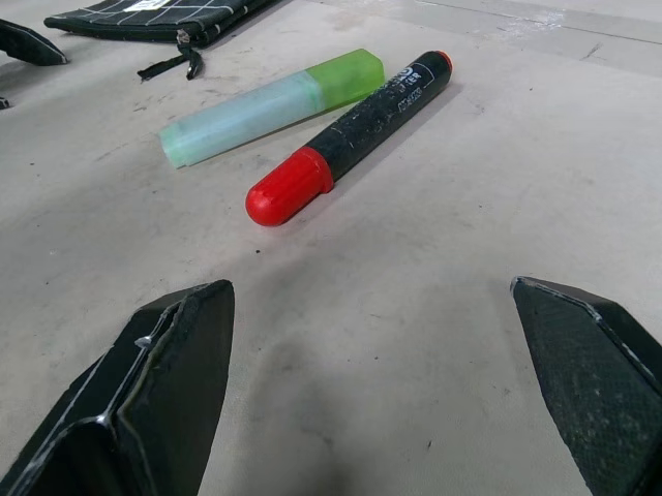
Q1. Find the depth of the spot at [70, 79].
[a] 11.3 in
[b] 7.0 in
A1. a

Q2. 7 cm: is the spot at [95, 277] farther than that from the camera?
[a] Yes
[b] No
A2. a

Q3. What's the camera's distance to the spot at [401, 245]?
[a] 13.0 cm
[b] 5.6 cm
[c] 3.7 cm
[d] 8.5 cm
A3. a

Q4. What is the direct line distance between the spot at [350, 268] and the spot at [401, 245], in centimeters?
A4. 1.8 cm

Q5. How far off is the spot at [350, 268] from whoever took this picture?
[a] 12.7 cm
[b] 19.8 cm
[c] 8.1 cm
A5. a

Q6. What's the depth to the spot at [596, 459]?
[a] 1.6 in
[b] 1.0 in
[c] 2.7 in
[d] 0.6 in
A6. c

